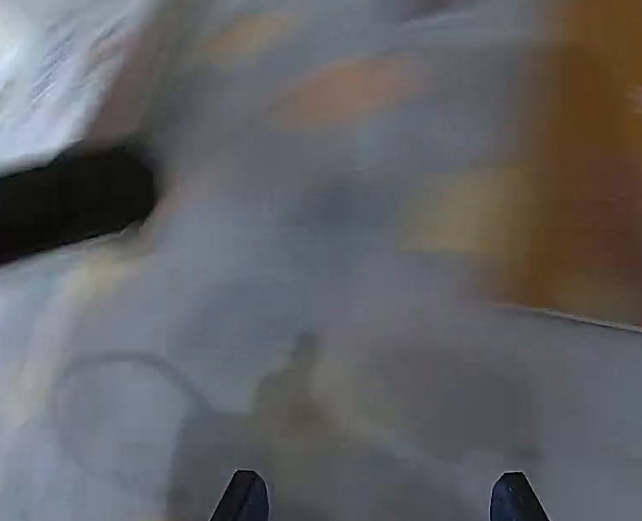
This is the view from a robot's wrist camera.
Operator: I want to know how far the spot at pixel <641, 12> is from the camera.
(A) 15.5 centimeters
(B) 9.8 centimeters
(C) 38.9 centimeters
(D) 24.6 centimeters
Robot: (A) 15.5 centimeters
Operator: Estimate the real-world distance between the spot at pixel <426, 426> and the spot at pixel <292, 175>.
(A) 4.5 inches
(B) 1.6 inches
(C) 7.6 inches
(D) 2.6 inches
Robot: (A) 4.5 inches
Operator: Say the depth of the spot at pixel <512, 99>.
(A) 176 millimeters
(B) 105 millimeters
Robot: (A) 176 millimeters
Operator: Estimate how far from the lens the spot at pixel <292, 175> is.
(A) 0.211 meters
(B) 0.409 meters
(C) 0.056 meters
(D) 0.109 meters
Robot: (A) 0.211 meters
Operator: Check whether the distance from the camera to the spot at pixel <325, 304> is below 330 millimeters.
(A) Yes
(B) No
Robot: (A) Yes
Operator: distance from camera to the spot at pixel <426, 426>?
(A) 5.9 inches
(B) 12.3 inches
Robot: (A) 5.9 inches
